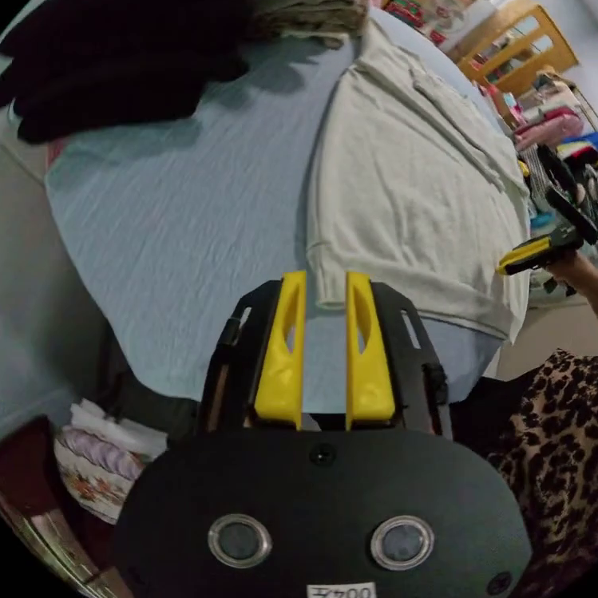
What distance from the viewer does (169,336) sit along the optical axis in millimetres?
185

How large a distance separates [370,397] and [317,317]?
161 mm

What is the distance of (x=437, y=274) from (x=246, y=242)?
0.814 ft

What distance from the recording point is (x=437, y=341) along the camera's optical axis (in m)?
0.276

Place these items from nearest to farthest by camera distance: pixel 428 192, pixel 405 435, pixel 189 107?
pixel 405 435, pixel 189 107, pixel 428 192

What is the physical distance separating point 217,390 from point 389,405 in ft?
0.182

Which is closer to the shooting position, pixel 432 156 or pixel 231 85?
pixel 231 85

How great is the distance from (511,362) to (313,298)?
8.271 feet

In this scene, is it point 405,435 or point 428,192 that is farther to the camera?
point 428,192

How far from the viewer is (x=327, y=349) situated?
0.228 metres

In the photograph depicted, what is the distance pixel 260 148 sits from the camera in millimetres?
212

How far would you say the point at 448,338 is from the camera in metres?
0.284

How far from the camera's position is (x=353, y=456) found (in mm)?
48

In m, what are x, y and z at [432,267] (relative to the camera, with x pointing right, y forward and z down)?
(0.180, 0.269, -0.040)

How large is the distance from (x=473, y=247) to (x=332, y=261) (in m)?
0.292

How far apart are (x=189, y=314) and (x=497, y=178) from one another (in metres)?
0.682

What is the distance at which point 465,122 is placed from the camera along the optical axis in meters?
0.338

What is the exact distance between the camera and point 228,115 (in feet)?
0.658

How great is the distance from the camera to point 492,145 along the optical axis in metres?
0.372

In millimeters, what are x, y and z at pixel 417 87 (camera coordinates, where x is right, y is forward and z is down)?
(240, 292, -438)

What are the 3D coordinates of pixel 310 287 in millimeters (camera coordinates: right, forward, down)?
(12, 219, -12)

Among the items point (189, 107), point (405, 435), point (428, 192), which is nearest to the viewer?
point (405, 435)

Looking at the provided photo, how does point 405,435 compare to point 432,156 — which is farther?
point 432,156
